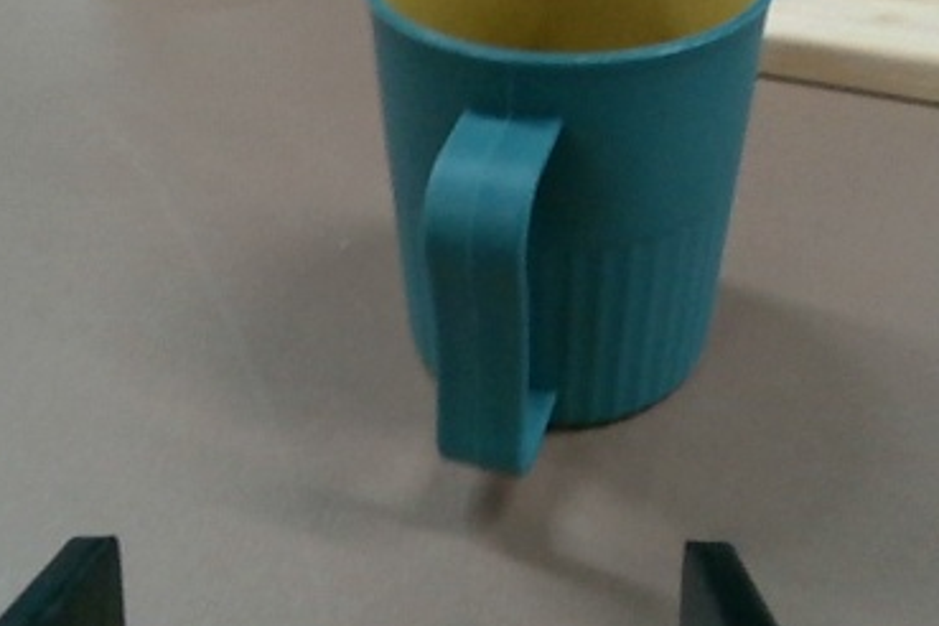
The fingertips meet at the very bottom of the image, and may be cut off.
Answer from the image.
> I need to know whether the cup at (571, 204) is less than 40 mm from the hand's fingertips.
no
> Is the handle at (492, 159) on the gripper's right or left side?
right
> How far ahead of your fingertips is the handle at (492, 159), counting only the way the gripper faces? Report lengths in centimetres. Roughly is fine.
1 cm
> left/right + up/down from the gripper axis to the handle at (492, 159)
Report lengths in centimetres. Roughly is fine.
right by 2 cm; up by 7 cm
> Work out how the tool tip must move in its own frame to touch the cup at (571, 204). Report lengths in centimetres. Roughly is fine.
right by 3 cm; up by 6 cm; forward by 3 cm
